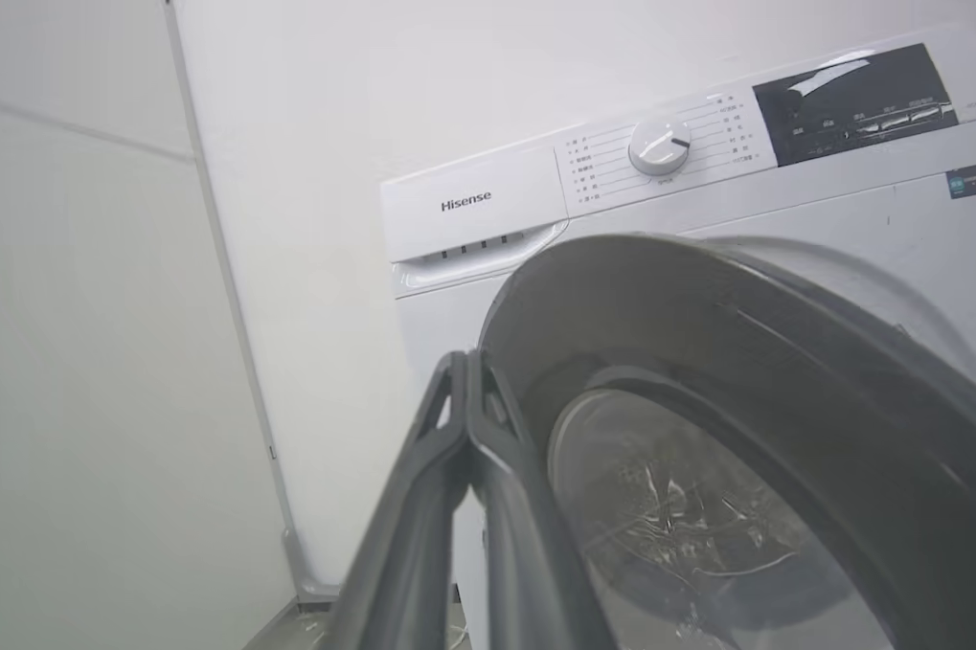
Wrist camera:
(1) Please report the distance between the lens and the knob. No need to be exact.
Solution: 0.46 meters
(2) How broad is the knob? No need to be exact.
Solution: 0.06 meters
